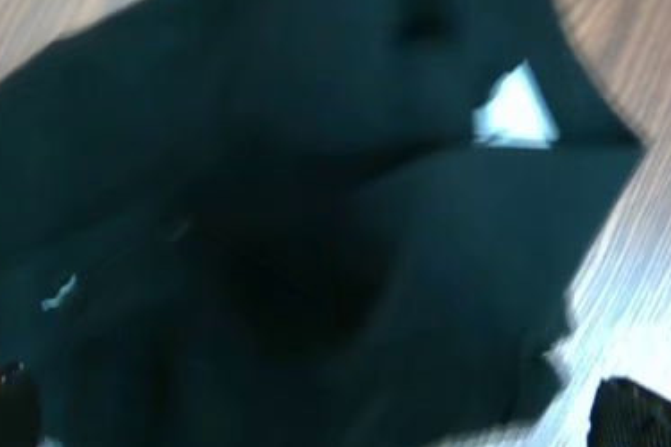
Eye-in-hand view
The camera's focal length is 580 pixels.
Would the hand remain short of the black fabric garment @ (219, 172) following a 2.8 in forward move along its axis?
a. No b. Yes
b
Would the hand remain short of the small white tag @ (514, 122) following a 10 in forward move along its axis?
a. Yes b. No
b
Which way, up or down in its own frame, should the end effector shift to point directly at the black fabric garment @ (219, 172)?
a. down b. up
a
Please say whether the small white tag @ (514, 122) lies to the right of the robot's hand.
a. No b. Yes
b
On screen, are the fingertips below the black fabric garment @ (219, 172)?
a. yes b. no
a
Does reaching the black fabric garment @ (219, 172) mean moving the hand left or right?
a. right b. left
b
